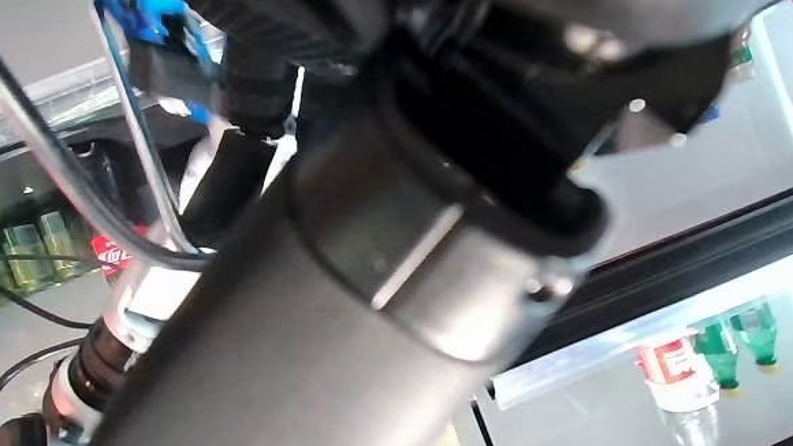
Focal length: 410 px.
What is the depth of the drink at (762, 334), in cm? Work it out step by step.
True size: about 4.8 cm
Edge pixels: (745, 344), (776, 328)
Size in pixels = sqrt((776 - 745)^2 + (344 - 328)^2) = 35 px
Depth = focal length * true size / size in pixels = 410 * 4.8 / 35 = 56.2 cm
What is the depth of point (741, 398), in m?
0.610
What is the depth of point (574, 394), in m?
0.665
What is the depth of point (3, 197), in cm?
47.7
